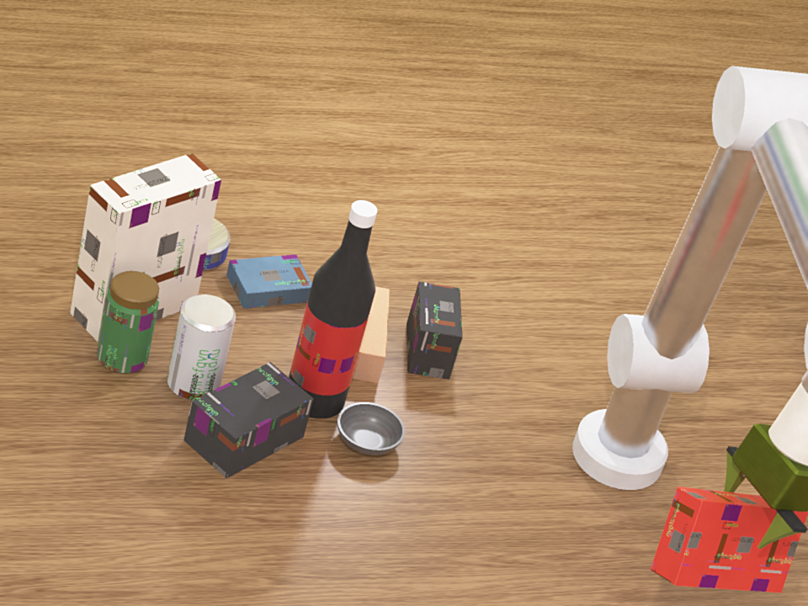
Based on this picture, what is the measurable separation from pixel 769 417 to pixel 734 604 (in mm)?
363

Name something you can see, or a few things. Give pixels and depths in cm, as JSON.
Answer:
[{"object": "jar", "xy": [128, 321], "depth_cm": 253.4}, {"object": "bowl", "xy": [370, 428], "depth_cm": 261.0}]

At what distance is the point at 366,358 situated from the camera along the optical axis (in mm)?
2657

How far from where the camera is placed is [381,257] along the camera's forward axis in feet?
9.47

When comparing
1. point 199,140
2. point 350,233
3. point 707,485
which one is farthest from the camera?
point 199,140

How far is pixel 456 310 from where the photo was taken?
2.71 meters

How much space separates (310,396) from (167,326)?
0.737ft

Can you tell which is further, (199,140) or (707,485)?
(199,140)

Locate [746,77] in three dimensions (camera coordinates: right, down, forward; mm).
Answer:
(364, -241, 2254)

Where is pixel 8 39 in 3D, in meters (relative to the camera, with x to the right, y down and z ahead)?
(-0.576, -0.385, 3.088)

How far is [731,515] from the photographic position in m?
2.26

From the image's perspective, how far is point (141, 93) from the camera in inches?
120.37

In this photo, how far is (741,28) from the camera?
3.59 metres

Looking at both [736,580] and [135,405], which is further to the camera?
[135,405]

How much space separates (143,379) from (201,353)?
10.6cm

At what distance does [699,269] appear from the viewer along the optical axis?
2.42 meters

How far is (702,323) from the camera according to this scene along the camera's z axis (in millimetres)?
2498

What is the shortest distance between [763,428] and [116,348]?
798 millimetres
